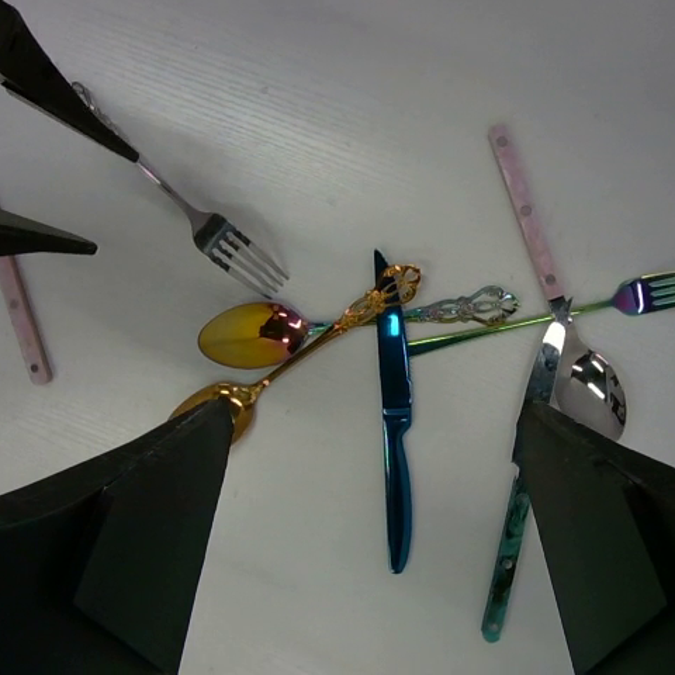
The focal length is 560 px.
Report the depth value at the iridescent fork at pixel (661, 291).
35.1 cm
After a 8 cm push forward along its pointing axis, is the end effector still shy of the blue knife at pixel (390, 324)? Answer yes or no.
yes
The distance from the gripper fingertips to the ornate silver fork at pixel (221, 239) is what?
24.2 cm
Please report the distance between the lens and the pink handle at pixel (502, 144).
35.1 cm
